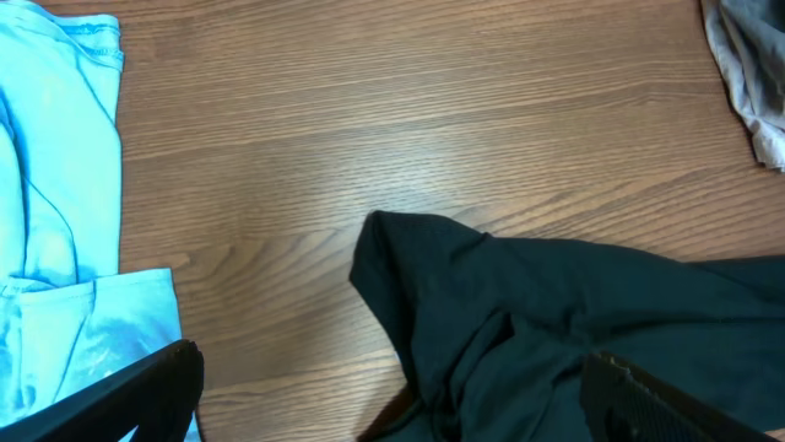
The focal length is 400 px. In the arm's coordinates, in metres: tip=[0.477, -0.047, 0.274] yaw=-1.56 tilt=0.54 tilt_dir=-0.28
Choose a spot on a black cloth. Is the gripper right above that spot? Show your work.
Black cloth: pixel (494, 307)
Spot straight below the gripper: (341, 275)
Gap right in the image ≈ 0.145 m
Gap up in the image ≈ -0.031 m
Image right, in the arm's axes = (cos(yaw), sin(yaw)) = (cos(-1.56), sin(-1.56)) = (0.011, -1.000)
Image up, in the arm's axes = (-sin(yaw), cos(yaw)) = (1.000, 0.011)
Move = gap right × image right + gap up × image up = 0.145 × (0.011, -1.000) + (-0.031) × (1.000, 0.011) = (-0.029, -0.145) m
Goal = tip + move = (0.477, -0.047) + (-0.029, -0.145) = (0.448, -0.192) m
Distance to move = √((-0.029)² + (-0.145)²) = 0.148 m
Lined up (within 0.02 m)? 0.148 ≥ 0.02, so no
